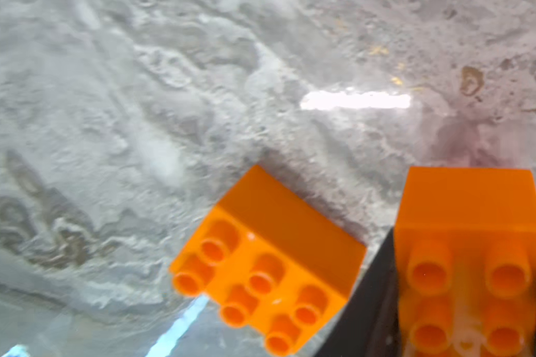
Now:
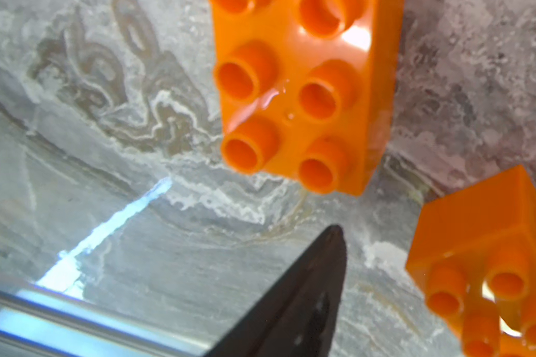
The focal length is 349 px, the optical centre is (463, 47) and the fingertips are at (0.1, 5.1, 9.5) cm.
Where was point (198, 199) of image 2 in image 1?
[109, 296]
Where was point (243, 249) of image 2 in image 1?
[156, 328]
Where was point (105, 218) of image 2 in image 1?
[48, 333]
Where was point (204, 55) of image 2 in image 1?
[76, 184]
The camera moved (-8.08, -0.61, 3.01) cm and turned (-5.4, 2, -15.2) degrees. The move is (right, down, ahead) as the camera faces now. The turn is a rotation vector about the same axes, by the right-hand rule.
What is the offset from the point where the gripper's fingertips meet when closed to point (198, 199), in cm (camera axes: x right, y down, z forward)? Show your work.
Same point in image 1: (109, 296)
Lens distortion: small
With the camera's turn undone = (109, 296) rotated by (5.4, -2, 15.2) degrees = (53, 159)
Disparity in x = 53 − 198 = -145 px
Pixels from centre = 53 − 463 = -410 px
Depth = (focal length × move right − pixels from centre × move ahead) / disparity = (349 × (-8.08) − (-410) × 3.01) / (-145) = (-2819.92 − (-1234.1)) / (-145) = -1585.82 / (-145) = 10.9 cm
Right of the camera ≈ -8.3 cm
Down from the camera ≈ 4.5 cm
Offset = (right, down, depth) − fingertips = (-8.3, 4.5, 10.9) − (0.1, 5.1, 9.5) = (-8.4, -0.6, 1.4) cm
Between the fingers? no
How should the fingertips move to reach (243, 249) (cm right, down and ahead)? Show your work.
Same point in image 1: (156, 328)
Lens distortion: small
With the camera's turn undone = (156, 328) rotated by (5.4, -2, 15.2) degrees = (94, 199)
Disparity in x = 94 − 243 = -149 px
Pixels from centre = 94 − 463 = -369 px
Depth = (focal length × move right − pixels from centre × move ahead) / disparity = (349 × (-8.08) − (-369) × 3.01) / (-149) = (-2819.92 − (-1110.69)) / (-149) = -1709.23 / (-149) = 11.5 cm
Right of the camera ≈ -7.3 cm
Down from the camera ≈ 6.3 cm
Offset = (right, down, depth) − fingertips = (-7.3, 6.3, 11.5) − (0.1, 5.1, 9.5) = (-7.4, 1.2, 2.0) cm
Between the fingers? no
